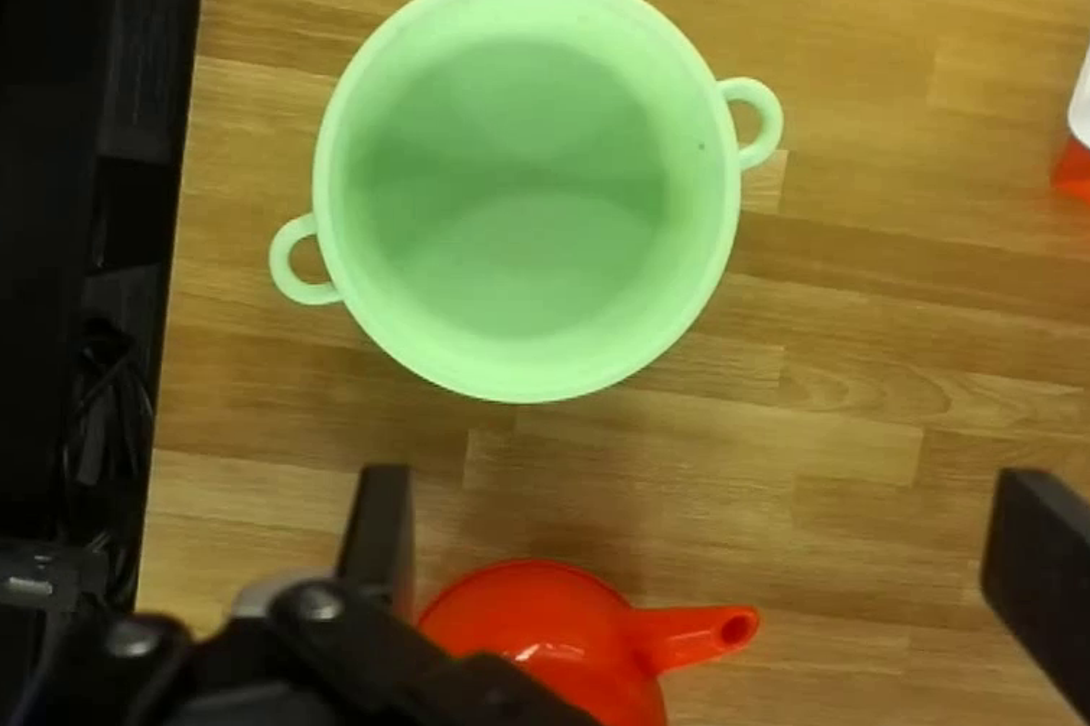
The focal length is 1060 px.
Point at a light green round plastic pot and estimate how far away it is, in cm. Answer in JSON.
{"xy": [530, 155], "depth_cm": 42.6}
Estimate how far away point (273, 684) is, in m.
0.111
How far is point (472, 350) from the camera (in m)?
0.420
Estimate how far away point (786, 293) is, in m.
0.451
